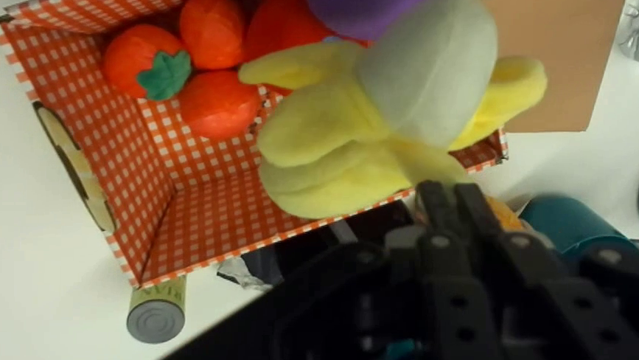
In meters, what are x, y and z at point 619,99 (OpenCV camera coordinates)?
(0.283, -0.075, 0.494)

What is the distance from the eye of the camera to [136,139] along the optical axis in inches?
15.26

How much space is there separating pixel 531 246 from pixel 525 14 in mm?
355

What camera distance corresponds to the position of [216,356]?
9.3 centimetres

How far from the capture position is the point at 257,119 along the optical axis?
42.3cm

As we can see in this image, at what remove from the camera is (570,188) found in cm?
53.1

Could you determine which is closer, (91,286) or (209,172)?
(209,172)

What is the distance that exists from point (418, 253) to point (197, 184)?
333 mm

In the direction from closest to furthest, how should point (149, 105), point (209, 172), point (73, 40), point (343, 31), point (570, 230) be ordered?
1. point (343, 31)
2. point (73, 40)
3. point (149, 105)
4. point (209, 172)
5. point (570, 230)

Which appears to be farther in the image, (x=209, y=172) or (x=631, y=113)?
(x=631, y=113)

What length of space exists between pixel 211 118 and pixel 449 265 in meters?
0.27

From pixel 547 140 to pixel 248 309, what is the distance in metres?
0.46

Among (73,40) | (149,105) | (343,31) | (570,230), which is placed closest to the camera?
(343,31)

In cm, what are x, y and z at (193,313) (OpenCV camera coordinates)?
(-11.6, 12.3, 51.5)

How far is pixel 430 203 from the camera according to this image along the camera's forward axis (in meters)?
0.15

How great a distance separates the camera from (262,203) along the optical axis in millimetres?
387

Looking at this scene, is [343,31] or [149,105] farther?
[149,105]

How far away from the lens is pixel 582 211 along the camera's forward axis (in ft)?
1.65

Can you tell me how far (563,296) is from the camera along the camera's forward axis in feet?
0.32

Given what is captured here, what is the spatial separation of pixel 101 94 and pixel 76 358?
28.1cm

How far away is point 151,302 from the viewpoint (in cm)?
42.8

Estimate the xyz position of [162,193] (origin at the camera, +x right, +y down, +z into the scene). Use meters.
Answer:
(-0.117, 0.010, 0.412)

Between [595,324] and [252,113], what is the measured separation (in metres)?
0.31
